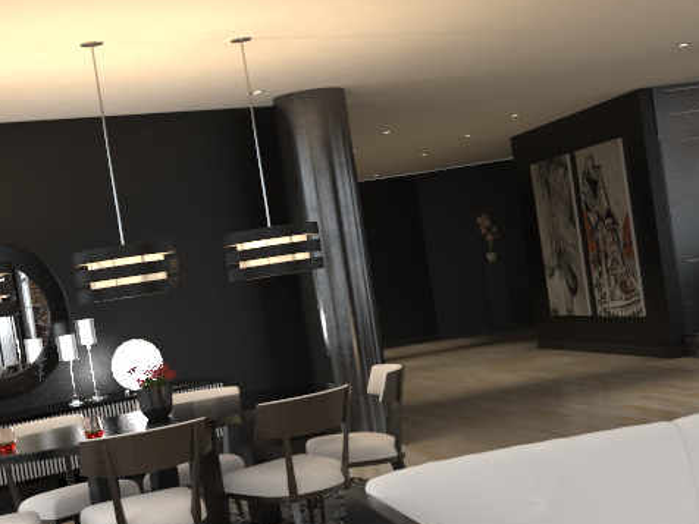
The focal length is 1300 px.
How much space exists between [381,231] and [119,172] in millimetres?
11756

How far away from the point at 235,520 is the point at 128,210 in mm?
2785

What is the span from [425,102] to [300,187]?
2.28 meters

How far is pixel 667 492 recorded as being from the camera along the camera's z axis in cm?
380

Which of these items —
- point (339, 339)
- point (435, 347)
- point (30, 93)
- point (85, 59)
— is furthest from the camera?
point (435, 347)

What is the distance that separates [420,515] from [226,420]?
2773 mm

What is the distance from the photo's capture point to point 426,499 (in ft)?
12.0

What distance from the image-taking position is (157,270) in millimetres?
6523

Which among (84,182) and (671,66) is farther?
(671,66)

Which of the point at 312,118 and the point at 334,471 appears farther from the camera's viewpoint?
the point at 312,118

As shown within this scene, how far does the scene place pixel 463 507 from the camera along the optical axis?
12.0 feet

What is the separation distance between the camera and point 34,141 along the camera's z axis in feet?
29.6

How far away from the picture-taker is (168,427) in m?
5.88

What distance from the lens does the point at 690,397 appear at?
10132 mm

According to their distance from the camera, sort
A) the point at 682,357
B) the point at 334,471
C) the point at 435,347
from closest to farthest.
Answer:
the point at 334,471
the point at 682,357
the point at 435,347

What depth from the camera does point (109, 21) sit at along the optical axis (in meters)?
6.26

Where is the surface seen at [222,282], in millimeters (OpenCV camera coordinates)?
(-961, 159, 9788)

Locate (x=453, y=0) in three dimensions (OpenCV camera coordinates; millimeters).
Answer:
(556, -1404, 7079)

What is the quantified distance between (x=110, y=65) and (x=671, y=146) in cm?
732

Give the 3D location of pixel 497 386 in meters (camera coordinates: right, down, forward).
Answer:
(1.47, 1.25, 12.91)

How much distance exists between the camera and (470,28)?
805cm

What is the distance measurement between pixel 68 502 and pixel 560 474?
3.61 meters

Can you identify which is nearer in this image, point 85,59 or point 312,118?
point 85,59
